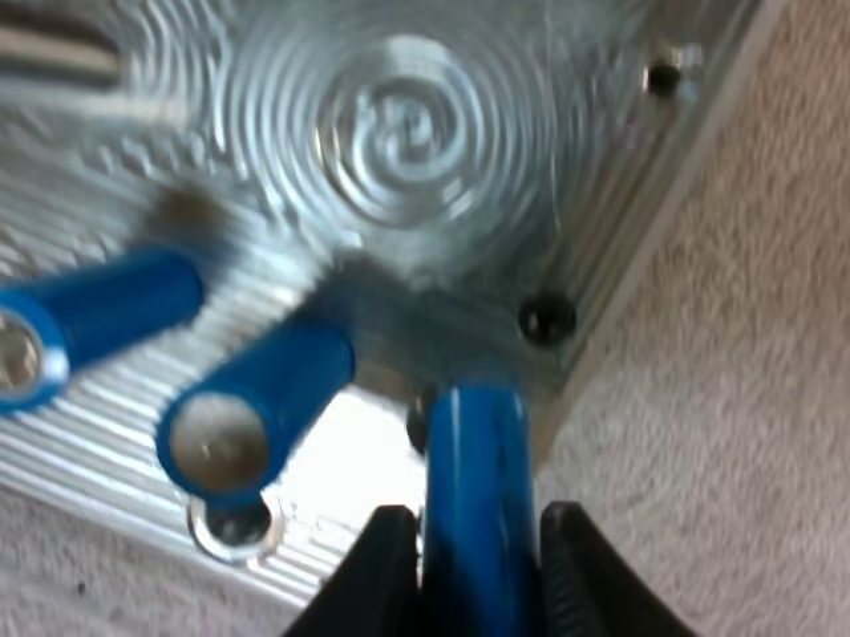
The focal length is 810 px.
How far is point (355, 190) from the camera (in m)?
0.145
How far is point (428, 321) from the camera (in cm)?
14.9
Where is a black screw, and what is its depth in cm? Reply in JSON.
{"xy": [547, 319], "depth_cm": 14.7}
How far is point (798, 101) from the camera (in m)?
0.190
